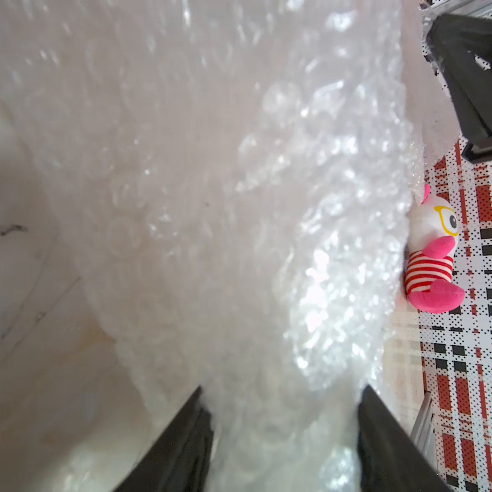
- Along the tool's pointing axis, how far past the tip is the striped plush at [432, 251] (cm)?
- 31.8 centimeters
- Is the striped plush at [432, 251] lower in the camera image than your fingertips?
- No
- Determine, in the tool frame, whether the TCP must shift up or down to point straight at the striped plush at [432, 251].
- Down
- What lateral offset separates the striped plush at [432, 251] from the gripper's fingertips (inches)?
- Right by 9.5 inches
